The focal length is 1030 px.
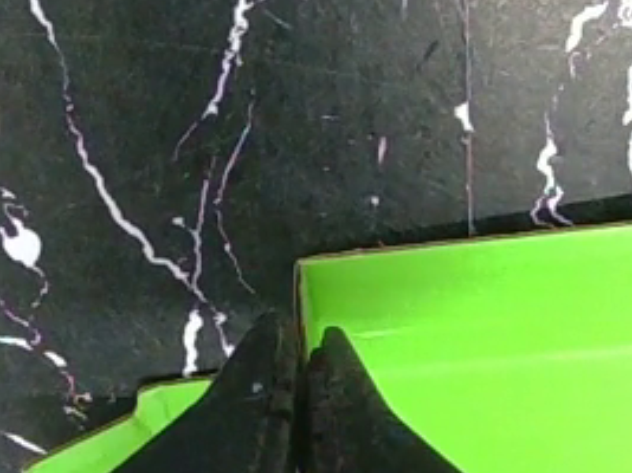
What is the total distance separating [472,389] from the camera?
16.7 cm

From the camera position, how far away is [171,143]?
0.479ft

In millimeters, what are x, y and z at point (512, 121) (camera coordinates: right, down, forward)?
(28, -16, 143)

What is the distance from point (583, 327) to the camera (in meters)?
0.160

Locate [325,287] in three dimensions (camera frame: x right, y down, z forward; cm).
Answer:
(0.1, 0.8, 15.7)

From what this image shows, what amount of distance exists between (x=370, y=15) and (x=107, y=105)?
3.9cm

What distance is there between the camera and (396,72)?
0.458 ft

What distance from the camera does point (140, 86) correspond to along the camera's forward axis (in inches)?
5.57

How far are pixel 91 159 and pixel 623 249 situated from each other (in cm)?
7.9

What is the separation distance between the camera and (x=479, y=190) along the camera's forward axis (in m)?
0.150

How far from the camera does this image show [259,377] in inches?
4.59

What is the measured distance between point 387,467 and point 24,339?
0.307 ft

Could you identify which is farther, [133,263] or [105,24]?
[133,263]

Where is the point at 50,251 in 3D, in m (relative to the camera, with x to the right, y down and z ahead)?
(-0.040, 0.002, 0.157)

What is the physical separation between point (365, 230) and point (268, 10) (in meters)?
0.037

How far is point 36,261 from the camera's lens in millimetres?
158

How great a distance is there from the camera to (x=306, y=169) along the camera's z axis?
5.83 inches

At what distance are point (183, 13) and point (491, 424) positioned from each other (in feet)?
0.277

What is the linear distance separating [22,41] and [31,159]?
1.8 cm
